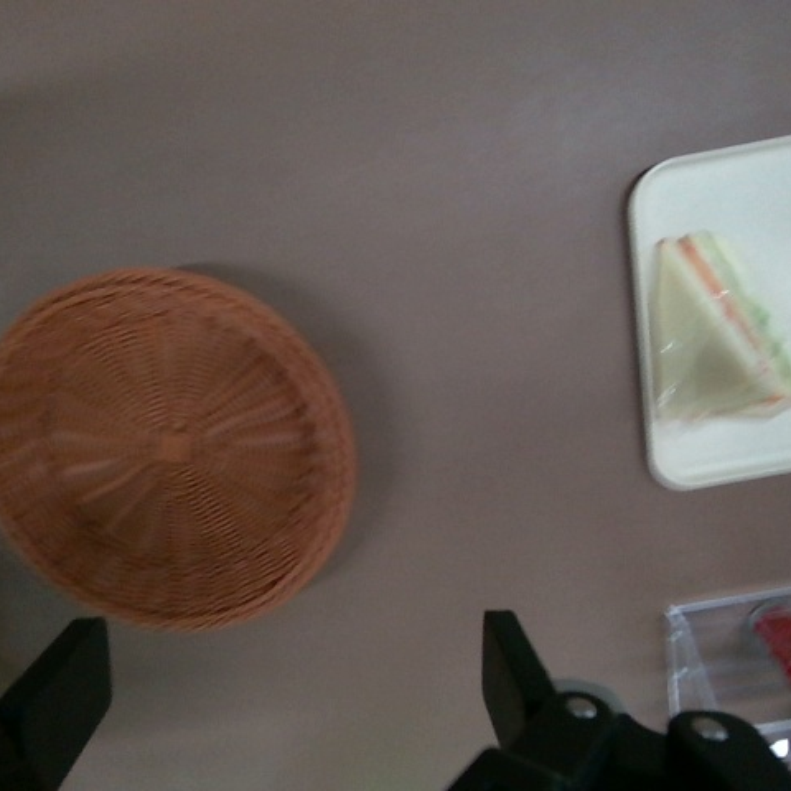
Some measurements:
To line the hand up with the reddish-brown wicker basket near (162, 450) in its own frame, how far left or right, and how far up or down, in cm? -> The gripper should go 16.9 centimetres left and 4.7 centimetres down.
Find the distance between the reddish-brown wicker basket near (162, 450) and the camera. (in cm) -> 52.9 centimetres from the camera.
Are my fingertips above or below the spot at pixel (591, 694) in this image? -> The fingertips appear above the spot at pixel (591, 694) in the image.
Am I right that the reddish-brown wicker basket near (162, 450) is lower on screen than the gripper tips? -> No.
